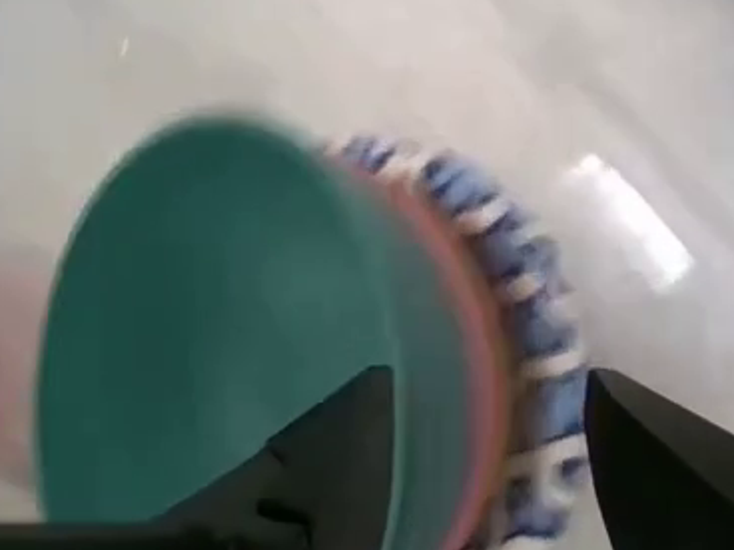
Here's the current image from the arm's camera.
Say the robot moves its gripper 20 centimetres forward in the direction it's pointing. Would the fingertips end up short of where they'd be level with the green bowl seen at (256,270)?
(A) Yes
(B) No
B
For horizontal centring in the photo, must the green bowl seen at (256,270) travel left or right?
(A) left
(B) right
B
